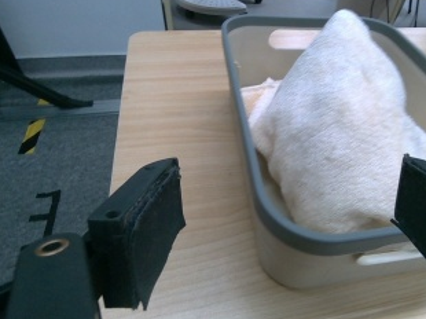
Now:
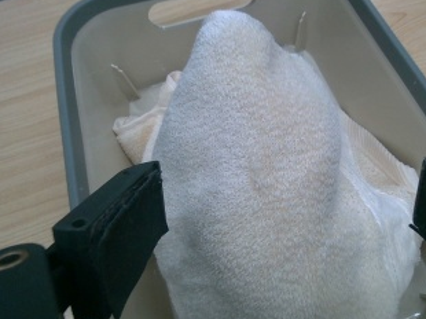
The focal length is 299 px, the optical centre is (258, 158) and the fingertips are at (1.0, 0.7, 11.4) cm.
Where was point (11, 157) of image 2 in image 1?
[141, 109]
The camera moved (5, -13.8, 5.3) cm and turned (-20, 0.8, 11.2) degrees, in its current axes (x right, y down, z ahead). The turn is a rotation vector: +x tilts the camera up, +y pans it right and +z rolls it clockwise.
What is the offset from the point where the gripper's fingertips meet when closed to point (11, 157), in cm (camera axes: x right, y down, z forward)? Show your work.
Same point in image 1: (141, 109)
Lens distortion: small
Without the rotation = (141, 109) rotated by (20, -0.8, -11.2) degrees = (103, 19)
Shift in y = 19 − 157 = -138 px
Pixels from centre = 19 − 158 = -139 px
Depth = (focal length × move down − pixels from centre × move ahead) / shift = (299 × (-13.8) − (-139) × 5.3) / (-138) = (-4126.2 − (-736.7)) / (-138) = -3389.5 / (-138) = 24.6 cm
Right of the camera ≈ -20.5 cm
Down from the camera ≈ -0.1 cm
From the fingertips = (right, down, depth) − fingertips = (-20.5, -0.1, 24.6) − (1.0, 0.7, 11.4) = (-21.5, -0.8, 13.2) cm
Would closing now pinch that exact spot? no
